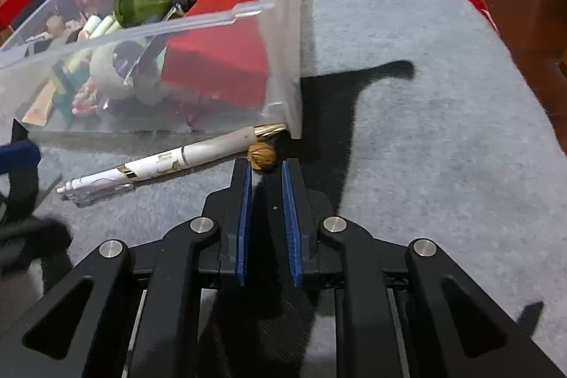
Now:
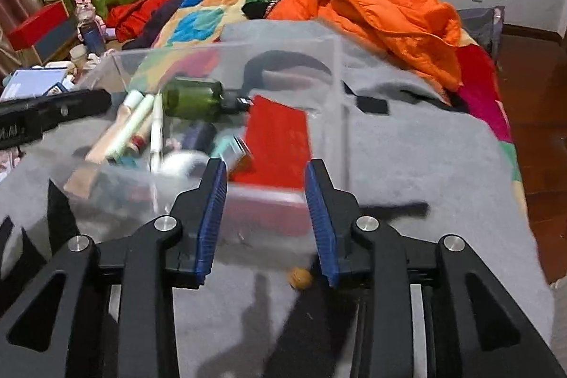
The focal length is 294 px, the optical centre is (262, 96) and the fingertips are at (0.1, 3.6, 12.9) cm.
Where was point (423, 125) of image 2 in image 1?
out of view
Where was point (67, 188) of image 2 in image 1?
[27, 120]
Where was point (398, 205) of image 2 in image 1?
[375, 66]
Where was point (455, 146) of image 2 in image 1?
[436, 14]
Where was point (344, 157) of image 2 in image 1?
[306, 27]
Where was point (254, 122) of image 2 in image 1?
[202, 4]
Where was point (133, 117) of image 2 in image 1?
[90, 38]
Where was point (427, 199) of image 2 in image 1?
[409, 58]
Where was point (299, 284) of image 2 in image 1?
[262, 164]
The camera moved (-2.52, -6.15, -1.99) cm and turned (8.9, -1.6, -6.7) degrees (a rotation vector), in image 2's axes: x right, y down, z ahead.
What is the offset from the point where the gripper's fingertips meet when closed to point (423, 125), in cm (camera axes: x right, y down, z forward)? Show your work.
Match in image 1: out of view, so can't triangulate
Depth ≈ 24.0 cm
Right of the camera ≈ 14.8 cm
Down from the camera ≈ 2.7 cm
Offset = (right, down, depth) - fingertips = (14.8, 2.7, 24.0) - (0.1, 3.6, 12.9) = (14.7, -0.9, 11.1) cm
Between the fingers? no
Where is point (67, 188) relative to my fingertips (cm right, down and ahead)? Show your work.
Match in image 1: (27, 120)
Lens distortion: too large to triangulate
Depth ≈ 21.3 cm
Right of the camera ≈ -17.6 cm
Down from the camera ≈ 8.3 cm
Offset = (right, down, depth) - fingertips = (-17.6, 8.3, 21.3) - (0.1, 3.6, 12.9) = (-17.7, 4.7, 8.4) cm
Between the fingers? no
